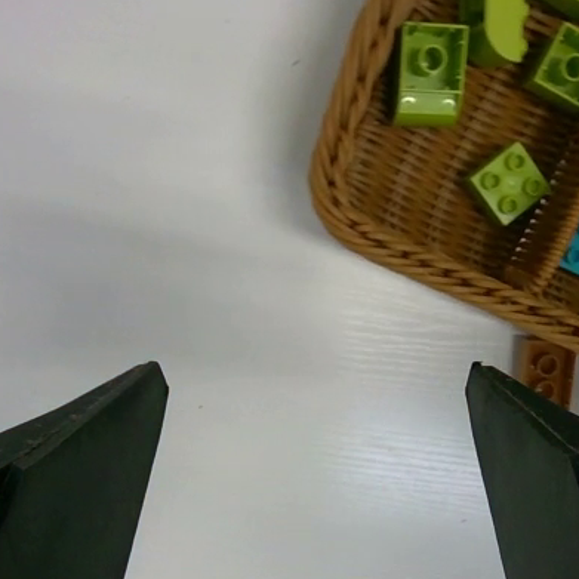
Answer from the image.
Q: Does the lime-yellow studded plastic brick seen at (510, 184) measure narrower than 54mm?
a: No
b: Yes
A: b
Q: Toward the brown lego seen at (547, 363), how far does the lime-yellow studded plastic brick seen at (510, 184) need to go in each camera direction: left/right, up/down, forward/back?
a: 34mm to the left / 97mm up / 43mm forward
b: 34mm to the right / 97mm down / 43mm forward
c: 34mm to the left / 97mm down / 43mm forward
d: 34mm to the right / 97mm up / 43mm forward
A: b
Q: Tell me the move, in the camera's own directions (left/right, up/down, forward/back), that brings the lime-yellow studded plastic brick seen at (510, 184) to where the lime-yellow lego seen at (493, 8) is.
a: 16mm to the left / 75mm down / 31mm back
b: 16mm to the left / 75mm up / 31mm back
A: b
